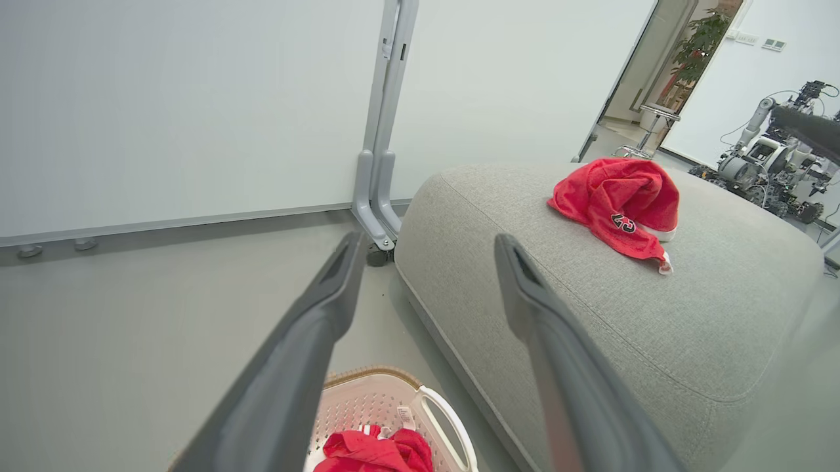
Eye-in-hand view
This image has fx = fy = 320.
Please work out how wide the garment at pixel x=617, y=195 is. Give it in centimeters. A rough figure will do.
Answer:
Maybe 16 centimeters.
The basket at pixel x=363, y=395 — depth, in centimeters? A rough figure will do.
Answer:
It's about 44 centimeters away.
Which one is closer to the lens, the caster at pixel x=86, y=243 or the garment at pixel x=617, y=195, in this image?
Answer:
That would be the garment.
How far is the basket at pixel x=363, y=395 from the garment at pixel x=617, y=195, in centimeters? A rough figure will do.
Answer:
Looks like 44 centimeters.
